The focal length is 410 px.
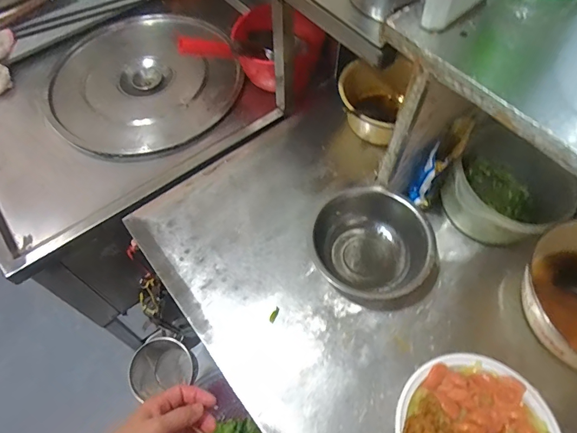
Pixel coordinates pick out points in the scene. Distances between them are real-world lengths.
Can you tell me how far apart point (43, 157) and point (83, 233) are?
0.687 feet

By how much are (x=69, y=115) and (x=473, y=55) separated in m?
0.720

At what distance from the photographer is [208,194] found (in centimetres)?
64.9

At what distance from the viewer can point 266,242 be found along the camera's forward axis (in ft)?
1.988

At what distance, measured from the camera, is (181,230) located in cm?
61.4

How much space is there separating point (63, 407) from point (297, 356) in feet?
4.306

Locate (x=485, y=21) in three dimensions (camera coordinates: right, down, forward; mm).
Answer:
(212, -211, 446)

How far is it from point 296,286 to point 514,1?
0.418 m

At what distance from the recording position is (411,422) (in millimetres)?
454

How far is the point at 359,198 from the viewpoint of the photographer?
57.7 cm

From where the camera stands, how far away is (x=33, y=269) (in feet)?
2.084

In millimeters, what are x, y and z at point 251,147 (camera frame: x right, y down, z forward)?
(-67, -123, 724)

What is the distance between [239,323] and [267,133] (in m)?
0.357

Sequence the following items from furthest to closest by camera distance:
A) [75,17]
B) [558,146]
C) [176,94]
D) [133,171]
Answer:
[75,17]
[176,94]
[133,171]
[558,146]

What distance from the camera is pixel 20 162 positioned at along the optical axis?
727 mm

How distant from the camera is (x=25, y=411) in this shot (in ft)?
4.615

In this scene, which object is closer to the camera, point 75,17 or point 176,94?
point 176,94

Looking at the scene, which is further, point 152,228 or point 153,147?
point 153,147

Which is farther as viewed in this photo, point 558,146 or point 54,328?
point 54,328

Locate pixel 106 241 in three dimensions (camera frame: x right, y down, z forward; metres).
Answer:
(-0.312, 0.043, 0.688)

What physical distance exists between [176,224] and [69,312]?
1073 millimetres

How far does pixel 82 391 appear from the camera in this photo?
4.746 ft

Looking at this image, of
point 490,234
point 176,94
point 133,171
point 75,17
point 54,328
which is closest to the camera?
point 490,234
